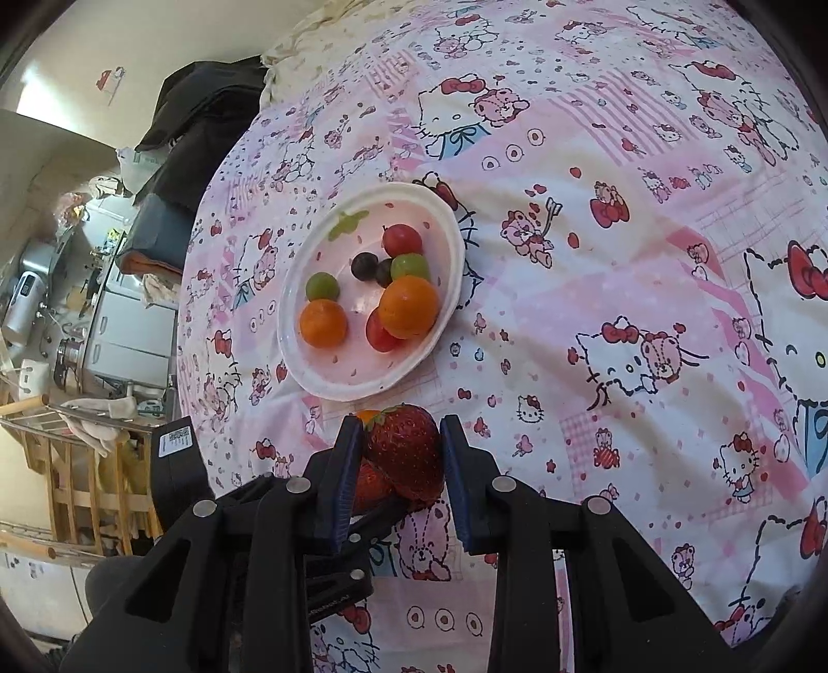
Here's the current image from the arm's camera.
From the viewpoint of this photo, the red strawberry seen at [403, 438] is 11.2 centimeters away.
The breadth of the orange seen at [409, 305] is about 3.8 centimeters.
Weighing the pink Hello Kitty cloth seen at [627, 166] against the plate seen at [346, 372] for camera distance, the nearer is the pink Hello Kitty cloth.
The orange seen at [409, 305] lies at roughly 20.4 centimeters from the camera.
